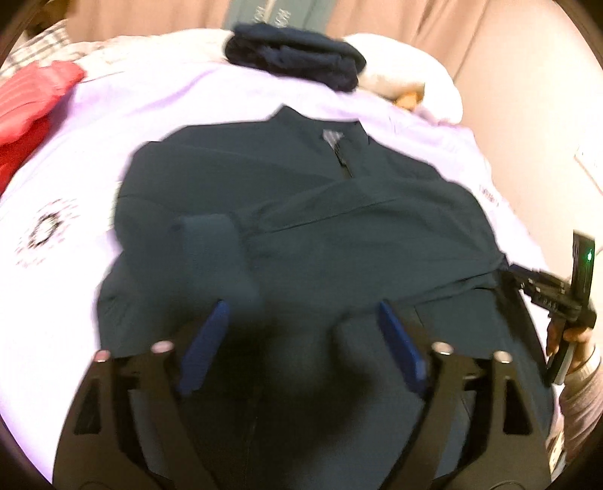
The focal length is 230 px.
Could you check if pixel 130,282 is closer to the camera than 9 cm? True or false?
Answer:
false
Is pixel 179,265 set back farther from the camera than pixel 438,85? True or false?
Answer:
false
Assess if pixel 354,164 is at a larger distance from the camera than pixel 306,288. True or false?
Answer:
true
